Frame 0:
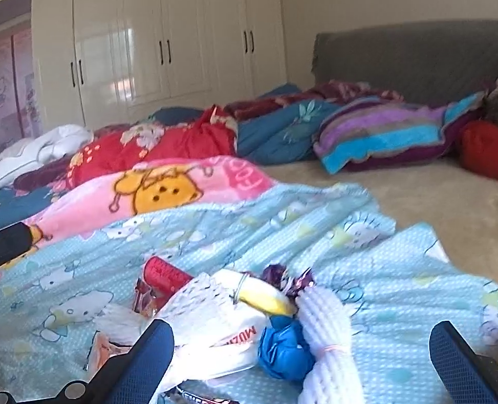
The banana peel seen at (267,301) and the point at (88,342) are 22.8 centimeters apart.
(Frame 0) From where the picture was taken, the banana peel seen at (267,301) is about 29.5 centimeters away.
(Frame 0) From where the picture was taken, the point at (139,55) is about 244.1 centimeters away.
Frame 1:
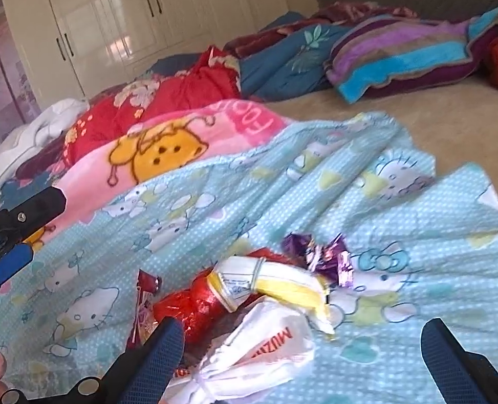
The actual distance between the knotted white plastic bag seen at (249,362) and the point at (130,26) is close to 276.3 centimeters.
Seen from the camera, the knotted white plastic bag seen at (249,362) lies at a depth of 19.2 centimeters.
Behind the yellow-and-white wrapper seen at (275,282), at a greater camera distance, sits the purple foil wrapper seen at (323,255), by 5.1 centimeters.
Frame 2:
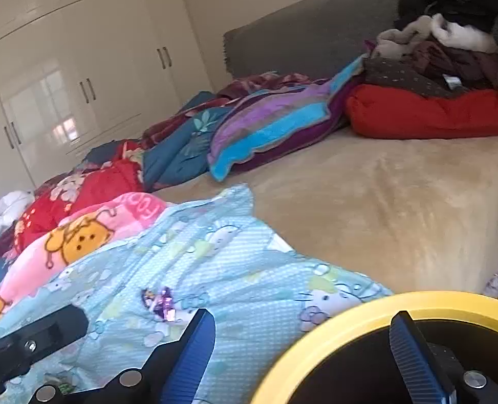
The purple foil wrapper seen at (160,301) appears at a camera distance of 41.8 centimeters.
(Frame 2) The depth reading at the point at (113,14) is 242.5 centimeters.
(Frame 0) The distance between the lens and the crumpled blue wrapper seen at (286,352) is 22.4 centimeters.
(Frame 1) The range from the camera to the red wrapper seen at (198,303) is 25.2 centimeters.
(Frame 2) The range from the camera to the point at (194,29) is 287.9 centimeters.
